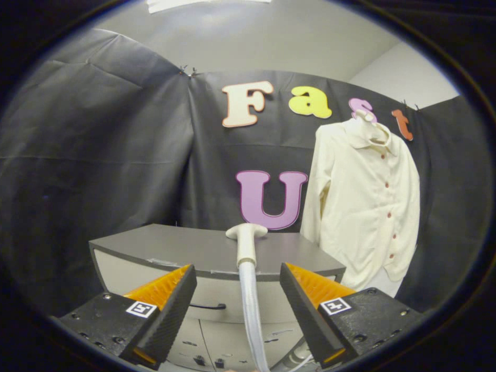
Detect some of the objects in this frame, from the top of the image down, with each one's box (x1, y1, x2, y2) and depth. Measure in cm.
yellow letter A: [289, 86, 332, 118]; 72.9 cm
purple letter S: [349, 98, 378, 123]; 72.0 cm
cream button-up shirt: [300, 114, 420, 290]; 37.0 cm
purple letter U: [236, 170, 308, 230]; 75.7 cm

